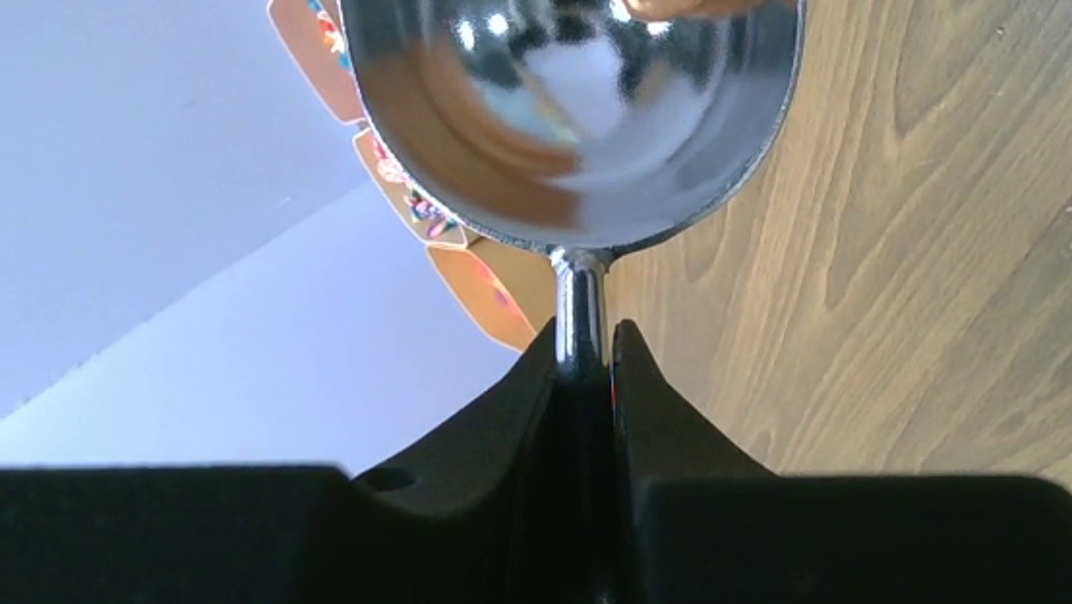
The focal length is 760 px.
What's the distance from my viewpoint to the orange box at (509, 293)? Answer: 49.9 centimeters.
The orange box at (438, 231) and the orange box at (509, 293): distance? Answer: 13.6 centimeters.
